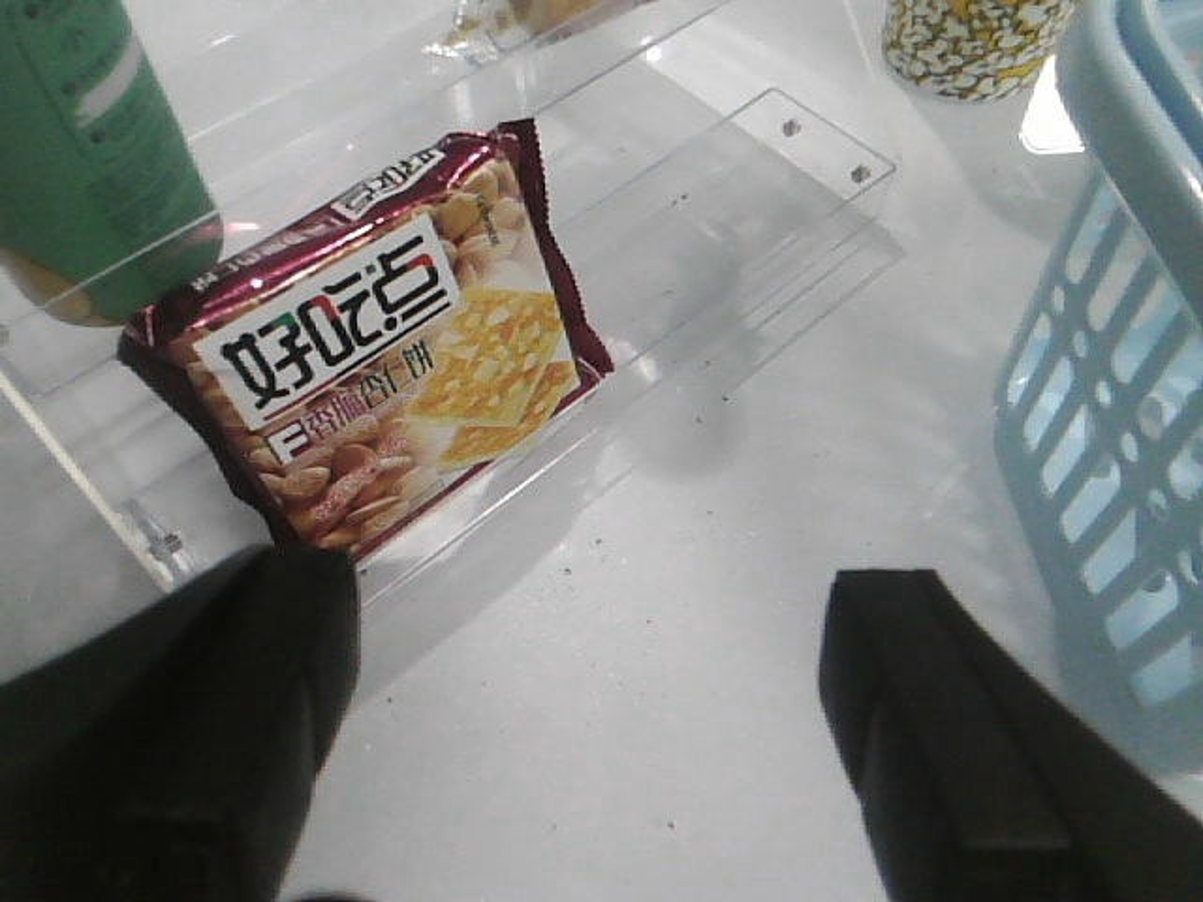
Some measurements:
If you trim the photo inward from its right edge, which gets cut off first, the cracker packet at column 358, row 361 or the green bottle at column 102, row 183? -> The cracker packet
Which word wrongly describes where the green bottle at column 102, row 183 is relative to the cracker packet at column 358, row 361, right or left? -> Right
